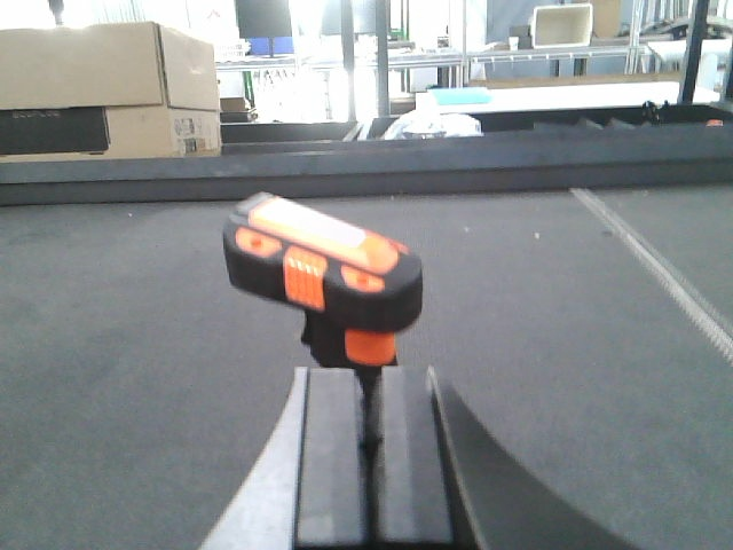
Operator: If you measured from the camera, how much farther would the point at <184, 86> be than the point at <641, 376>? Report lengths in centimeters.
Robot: 60.0
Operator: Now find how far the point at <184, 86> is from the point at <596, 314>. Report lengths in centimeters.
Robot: 84.3
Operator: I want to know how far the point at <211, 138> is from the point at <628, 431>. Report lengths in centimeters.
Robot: 101.6
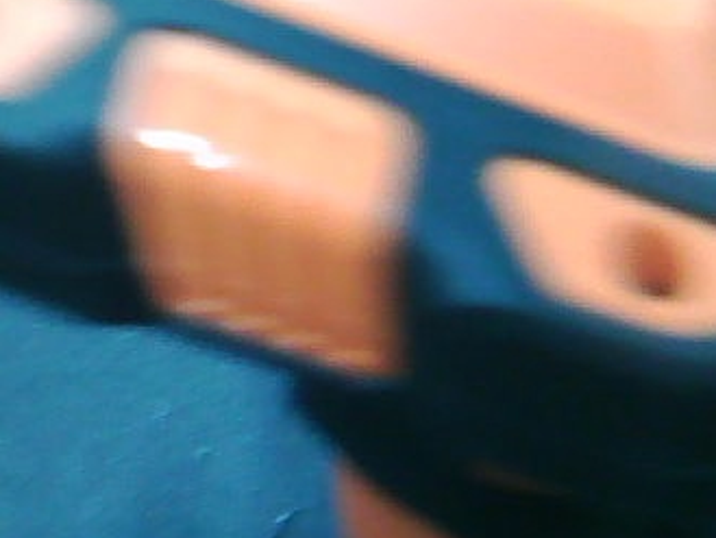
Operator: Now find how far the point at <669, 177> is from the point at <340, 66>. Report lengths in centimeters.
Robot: 3.0
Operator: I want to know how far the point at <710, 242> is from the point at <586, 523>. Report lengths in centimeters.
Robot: 3.1
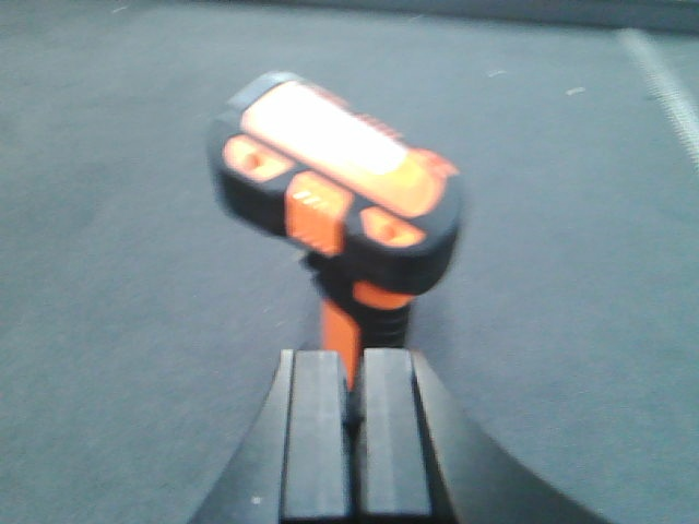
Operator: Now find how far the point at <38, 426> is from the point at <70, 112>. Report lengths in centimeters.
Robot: 39.1
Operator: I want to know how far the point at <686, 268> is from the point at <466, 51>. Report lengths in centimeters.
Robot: 41.9
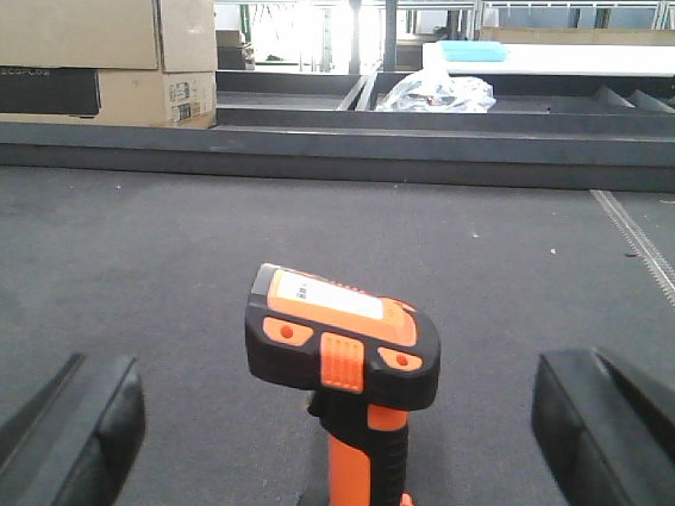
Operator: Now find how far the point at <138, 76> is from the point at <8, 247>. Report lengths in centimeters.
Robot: 35.5
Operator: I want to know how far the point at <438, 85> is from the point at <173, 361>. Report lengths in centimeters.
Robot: 126.6
